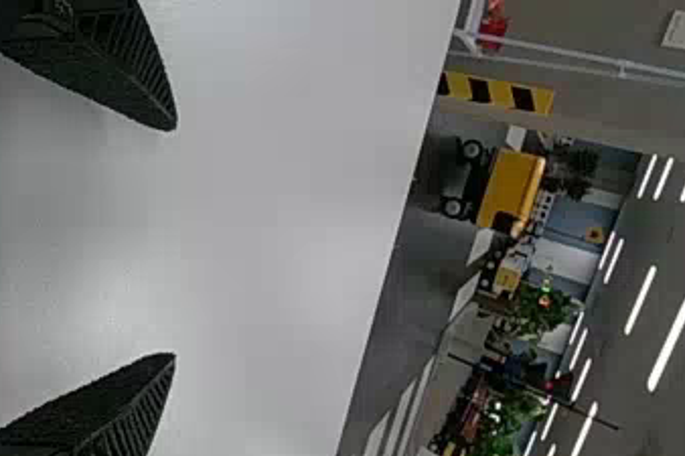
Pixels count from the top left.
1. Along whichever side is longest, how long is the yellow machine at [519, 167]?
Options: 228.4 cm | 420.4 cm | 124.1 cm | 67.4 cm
67.4 cm
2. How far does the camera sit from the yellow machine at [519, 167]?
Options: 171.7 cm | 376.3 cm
376.3 cm
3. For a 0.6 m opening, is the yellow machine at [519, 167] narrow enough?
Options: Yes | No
Yes
